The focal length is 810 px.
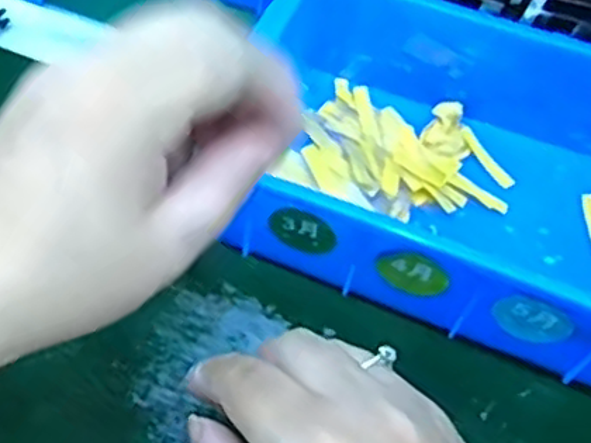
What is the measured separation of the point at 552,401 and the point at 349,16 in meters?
0.20

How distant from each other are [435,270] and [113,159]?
16.8 cm

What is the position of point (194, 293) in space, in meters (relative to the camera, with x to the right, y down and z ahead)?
(-0.045, 0.032, 0.354)

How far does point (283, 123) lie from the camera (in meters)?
0.24

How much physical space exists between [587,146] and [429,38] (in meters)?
0.09

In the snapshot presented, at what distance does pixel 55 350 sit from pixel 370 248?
0.14 meters

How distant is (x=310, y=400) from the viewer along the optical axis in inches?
8.88

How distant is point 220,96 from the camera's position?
0.21 metres

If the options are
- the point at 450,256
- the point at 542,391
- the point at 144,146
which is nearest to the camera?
the point at 144,146

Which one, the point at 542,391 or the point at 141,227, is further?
the point at 542,391

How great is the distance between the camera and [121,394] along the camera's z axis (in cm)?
32.1

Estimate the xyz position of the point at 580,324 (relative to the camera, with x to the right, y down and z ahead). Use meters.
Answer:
(0.104, 0.039, 0.322)

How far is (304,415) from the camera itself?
22.1 centimetres

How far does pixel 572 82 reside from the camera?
401mm

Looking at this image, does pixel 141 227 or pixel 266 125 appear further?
pixel 266 125

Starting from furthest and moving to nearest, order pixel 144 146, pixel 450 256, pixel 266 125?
pixel 450 256
pixel 266 125
pixel 144 146

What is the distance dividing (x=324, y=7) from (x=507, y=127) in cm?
10.9

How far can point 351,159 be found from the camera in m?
0.38

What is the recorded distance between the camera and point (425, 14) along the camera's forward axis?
403mm

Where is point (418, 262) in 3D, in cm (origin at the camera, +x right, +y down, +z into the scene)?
(4.7, 1.6, 32.8)

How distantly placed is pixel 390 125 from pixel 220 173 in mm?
191

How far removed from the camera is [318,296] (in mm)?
364

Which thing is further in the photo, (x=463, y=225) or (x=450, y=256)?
(x=463, y=225)
